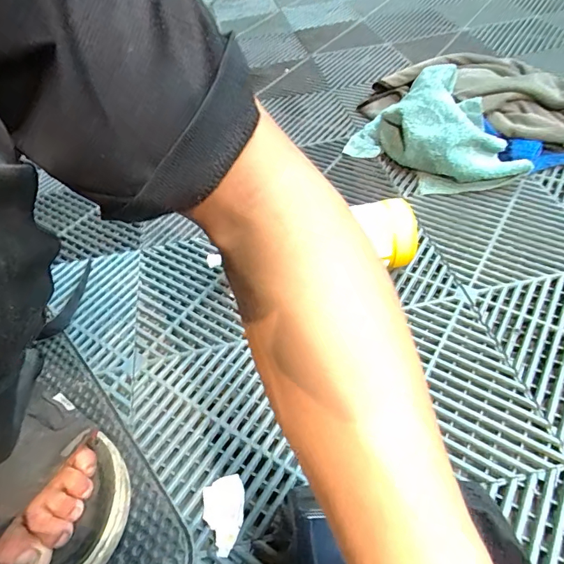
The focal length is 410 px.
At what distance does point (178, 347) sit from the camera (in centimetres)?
47.9

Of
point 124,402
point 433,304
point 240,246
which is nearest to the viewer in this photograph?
point 240,246

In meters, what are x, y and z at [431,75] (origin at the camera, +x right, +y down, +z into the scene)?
(0.232, -0.320, 0.639)

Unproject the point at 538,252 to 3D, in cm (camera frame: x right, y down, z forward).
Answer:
(32.9, -3.7, 52.8)

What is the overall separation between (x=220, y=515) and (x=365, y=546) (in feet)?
0.81

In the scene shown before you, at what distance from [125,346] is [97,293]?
0.11 meters

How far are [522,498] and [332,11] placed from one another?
4.687ft

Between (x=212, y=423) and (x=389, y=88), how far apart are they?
67.6cm

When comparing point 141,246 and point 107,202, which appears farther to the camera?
point 141,246

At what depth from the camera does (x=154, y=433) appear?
16.49 inches

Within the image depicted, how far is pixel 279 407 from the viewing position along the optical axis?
0.19 metres

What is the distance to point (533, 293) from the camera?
1.618 feet

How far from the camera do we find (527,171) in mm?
595

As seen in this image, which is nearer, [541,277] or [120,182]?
[120,182]

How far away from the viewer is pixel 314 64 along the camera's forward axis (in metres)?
1.01

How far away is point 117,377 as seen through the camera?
1.505 ft

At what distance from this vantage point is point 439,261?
21.13 inches

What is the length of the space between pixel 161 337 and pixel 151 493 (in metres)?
0.17

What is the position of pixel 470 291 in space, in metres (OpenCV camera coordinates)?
(0.228, 0.011, 0.497)

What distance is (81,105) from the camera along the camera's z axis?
14.0cm

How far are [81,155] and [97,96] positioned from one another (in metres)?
0.02

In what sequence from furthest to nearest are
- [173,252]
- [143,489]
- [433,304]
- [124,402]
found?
[173,252], [433,304], [124,402], [143,489]
